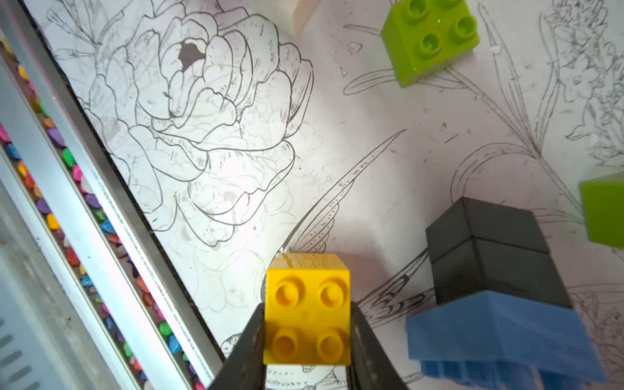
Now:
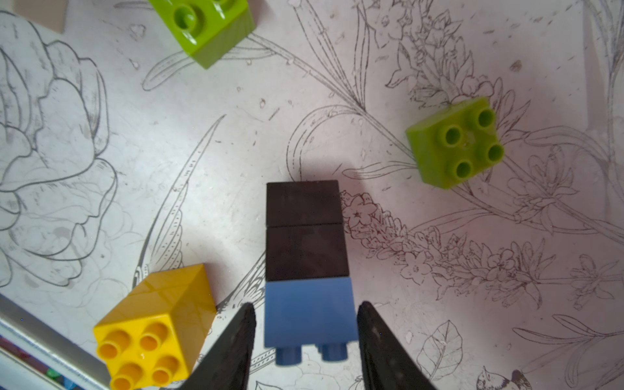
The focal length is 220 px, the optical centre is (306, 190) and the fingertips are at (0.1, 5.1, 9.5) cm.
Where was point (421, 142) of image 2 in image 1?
[598, 199]
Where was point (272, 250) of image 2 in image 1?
[484, 260]
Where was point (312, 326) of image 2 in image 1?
[545, 350]
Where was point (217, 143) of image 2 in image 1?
[391, 152]
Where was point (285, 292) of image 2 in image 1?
[508, 306]
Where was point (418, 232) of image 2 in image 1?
[573, 293]
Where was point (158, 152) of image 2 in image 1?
[337, 147]
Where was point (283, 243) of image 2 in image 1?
[493, 256]
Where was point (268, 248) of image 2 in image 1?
[473, 258]
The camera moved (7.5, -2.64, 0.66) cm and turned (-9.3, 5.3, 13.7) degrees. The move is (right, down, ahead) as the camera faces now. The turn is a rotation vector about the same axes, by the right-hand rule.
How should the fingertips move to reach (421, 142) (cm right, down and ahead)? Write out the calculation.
Match in image 1: (598, 199)
Lens distortion: small
With the camera's turn undone = (598, 199) rotated by (9.3, -5.3, -13.7) degrees = (546, 102)
Parallax in x = 546 - 421 = 125 px
Pixels from centre = 546 - 306 = 240 px
Depth = (focal length * move right - pixels from centre * move ahead) / parallax = (220 * 7.5 - 240 * 0.66) / 125 = (1650 - 158.4) / 125 = 1491.6 / 125 = 11.9 cm
Right of the camera ~ 6.2 cm
Down from the camera ~ -2.4 cm
Offset = (right, down, depth) - fingertips = (6.2, -2.4, 11.9) - (0.1, 5.1, 9.5) = (6.1, -7.5, 2.4) cm
Between the fingers? no
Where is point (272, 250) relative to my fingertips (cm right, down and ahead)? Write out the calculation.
Match in image 1: (484, 260)
Lens distortion: small
With the camera's turn undone = (484, 260) rotated by (9.3, -5.3, -13.7) degrees = (456, 182)
Parallax in x = 456 - 272 = 184 px
Pixels from centre = 456 - 306 = 150 px
Depth = (focal length * move right - pixels from centre * move ahead) / parallax = (220 * 7.5 - 150 * 0.66) / 184 = (1650 - 99) / 184 = 1551 / 184 = 8.4 cm
Right of the camera ~ -1.3 cm
Down from the camera ~ 2.1 cm
Offset = (right, down, depth) - fingertips = (-1.3, 2.1, 8.4) - (0.1, 5.1, 9.5) = (-1.4, -3.0, -1.1) cm
Between the fingers? no
